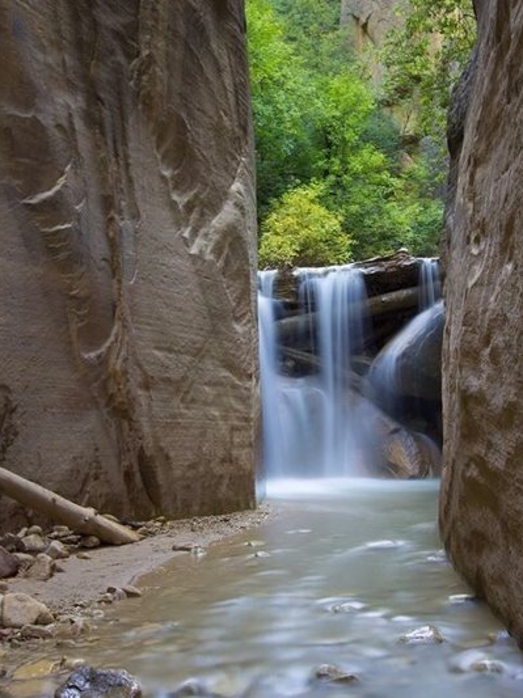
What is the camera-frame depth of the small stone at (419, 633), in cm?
257.4
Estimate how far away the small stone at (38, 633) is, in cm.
259.6
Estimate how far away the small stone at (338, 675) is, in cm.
225.2
